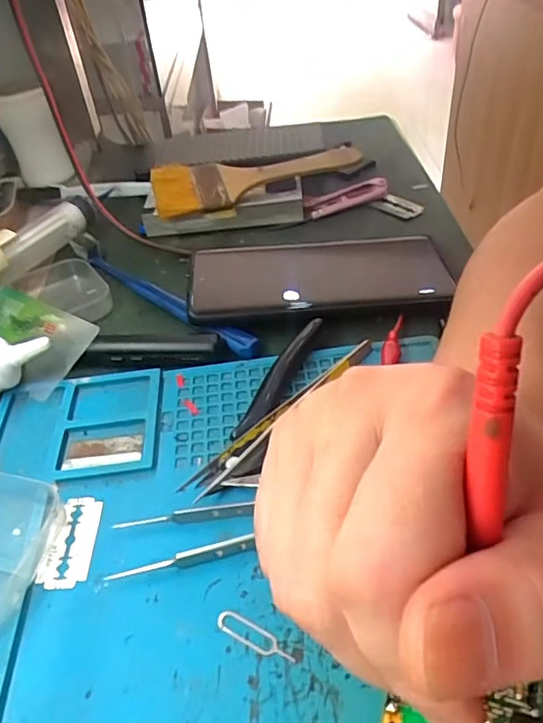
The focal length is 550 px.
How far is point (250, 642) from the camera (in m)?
0.203
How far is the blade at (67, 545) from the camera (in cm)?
24.2
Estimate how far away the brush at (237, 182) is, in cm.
42.0
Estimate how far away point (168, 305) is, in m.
0.354
